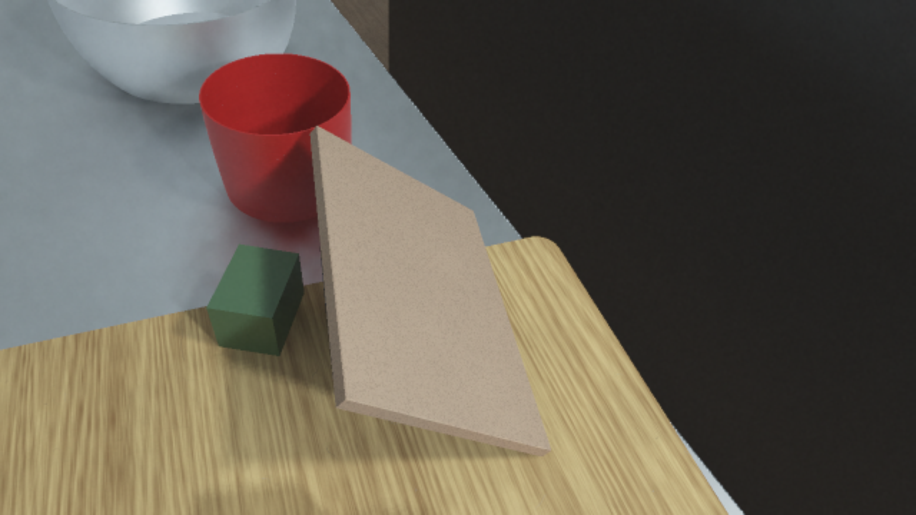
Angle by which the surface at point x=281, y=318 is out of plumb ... 1 deg
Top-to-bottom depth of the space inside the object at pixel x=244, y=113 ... 6.7 centimeters
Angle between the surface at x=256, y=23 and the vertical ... 3 deg
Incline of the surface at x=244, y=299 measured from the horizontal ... 0 deg
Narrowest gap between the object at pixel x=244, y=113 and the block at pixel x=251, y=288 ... 5.2 centimeters
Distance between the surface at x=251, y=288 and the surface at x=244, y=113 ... 16.3 centimeters
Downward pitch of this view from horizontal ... 47 deg
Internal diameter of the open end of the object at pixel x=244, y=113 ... 8.9 centimeters
